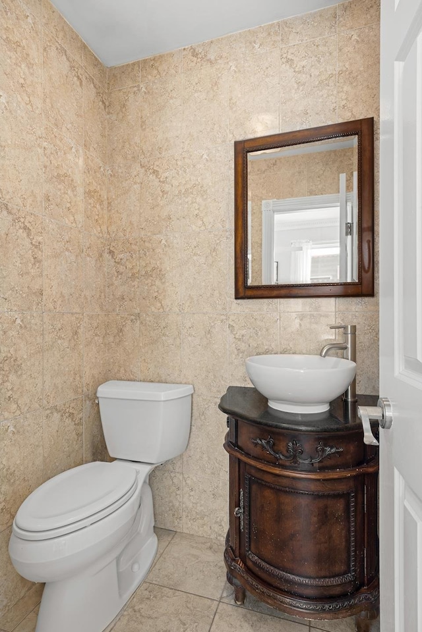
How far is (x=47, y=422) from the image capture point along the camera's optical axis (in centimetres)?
155

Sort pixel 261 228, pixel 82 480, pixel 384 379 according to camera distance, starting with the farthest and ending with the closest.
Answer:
pixel 261 228 → pixel 82 480 → pixel 384 379

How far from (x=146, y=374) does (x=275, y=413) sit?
85cm

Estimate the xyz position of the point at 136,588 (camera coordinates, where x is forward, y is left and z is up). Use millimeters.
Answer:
(1483, 308, -1133)

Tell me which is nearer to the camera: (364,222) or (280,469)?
(280,469)

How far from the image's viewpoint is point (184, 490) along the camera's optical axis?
184 cm

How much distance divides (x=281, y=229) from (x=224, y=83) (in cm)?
79

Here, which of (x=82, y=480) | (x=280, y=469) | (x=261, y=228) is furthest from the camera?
(x=261, y=228)

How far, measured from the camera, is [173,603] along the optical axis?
4.61 ft

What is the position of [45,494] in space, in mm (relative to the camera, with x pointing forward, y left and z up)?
(1311, 606, -657)

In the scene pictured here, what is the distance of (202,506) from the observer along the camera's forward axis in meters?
1.80

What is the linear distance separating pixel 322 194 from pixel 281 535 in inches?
53.7

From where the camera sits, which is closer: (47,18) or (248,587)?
(248,587)

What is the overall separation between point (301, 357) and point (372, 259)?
51 cm

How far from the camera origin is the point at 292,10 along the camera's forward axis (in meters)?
1.60

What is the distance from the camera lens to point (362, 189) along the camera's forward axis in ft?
5.00

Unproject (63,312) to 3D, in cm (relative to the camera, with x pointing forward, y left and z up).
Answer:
(166, 68, 2)

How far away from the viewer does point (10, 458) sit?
1.36 meters

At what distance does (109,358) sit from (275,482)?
3.75 feet

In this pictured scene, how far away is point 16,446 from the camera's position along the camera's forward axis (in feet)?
4.55

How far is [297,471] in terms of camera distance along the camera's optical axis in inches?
46.0

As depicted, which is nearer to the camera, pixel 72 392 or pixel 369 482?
pixel 369 482

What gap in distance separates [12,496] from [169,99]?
6.43 feet
